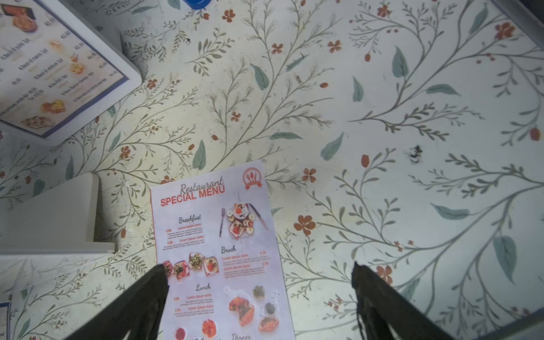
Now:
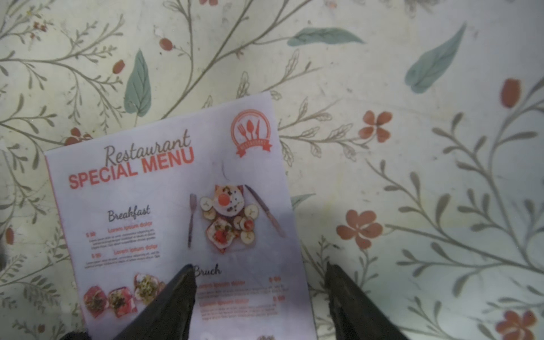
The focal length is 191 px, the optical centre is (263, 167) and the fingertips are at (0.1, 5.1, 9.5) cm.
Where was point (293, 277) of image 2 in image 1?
[273, 251]
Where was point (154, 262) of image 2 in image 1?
[201, 245]
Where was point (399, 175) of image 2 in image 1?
[321, 198]
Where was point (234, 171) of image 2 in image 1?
[244, 196]
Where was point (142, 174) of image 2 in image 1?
[198, 198]
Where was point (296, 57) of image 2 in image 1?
[273, 144]
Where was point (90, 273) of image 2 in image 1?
[165, 253]
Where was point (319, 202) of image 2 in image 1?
[285, 211]
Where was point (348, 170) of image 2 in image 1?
[298, 195]
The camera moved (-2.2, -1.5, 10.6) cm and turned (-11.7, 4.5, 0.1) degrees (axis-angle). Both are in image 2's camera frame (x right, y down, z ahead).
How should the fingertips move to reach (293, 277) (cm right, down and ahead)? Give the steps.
Match in image 1: (273, 251)
Lens distortion: small
Corrected for the turn = (273, 251) rotated by (11.7, -4.5, -0.1) degrees = (258, 208)
Parallax in y = 208 - 277 = -69 px
Pixels from centre = 208 - 167 = 41 px
Depth = (focal length * move down - pixels from centre * move ahead) / parallax = (191 * (-1.5) - 41 * 10.6) / (-69) = (-286.5 - 434.6) / (-69) = -721.1 / (-69) = 10.5 cm
Right of the camera ≈ 1.7 cm
Down from the camera ≈ 5.7 cm
Offset = (right, down, depth) - fingertips = (1.7, 5.7, 10.5) - (0.1, 5.1, 9.5) = (1.6, 0.6, 1.0) cm
Between the fingers? maybe
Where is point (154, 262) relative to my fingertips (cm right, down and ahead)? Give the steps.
Match in image 1: (201, 245)
Lens distortion: small
Corrected for the turn = (201, 245) rotated by (11.7, -4.5, -0.1) degrees = (188, 204)
Parallax in y = 204 - 262 = -58 px
Pixels from centre = 204 - 167 = 37 px
Depth = (focal length * move down - pixels from centre * move ahead) / parallax = (191 * (-1.5) - 37 * 10.6) / (-58) = (-286.5 - 392.2) / (-58) = -678.7 / (-58) = 11.7 cm
Right of the camera ≈ -6.7 cm
Down from the camera ≈ 5.5 cm
Offset = (right, down, depth) - fingertips = (-6.7, 5.5, 11.7) - (0.1, 5.1, 9.5) = (-6.8, 0.4, 2.2) cm
Between the fingers? no
